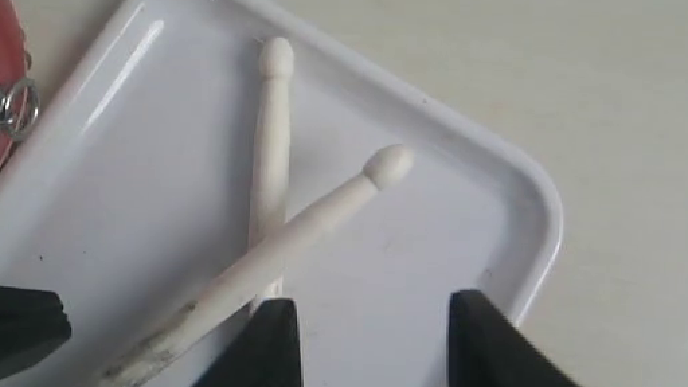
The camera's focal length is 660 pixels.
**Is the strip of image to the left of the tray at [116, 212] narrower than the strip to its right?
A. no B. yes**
B

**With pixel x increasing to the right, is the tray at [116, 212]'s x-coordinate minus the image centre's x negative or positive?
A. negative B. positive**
A

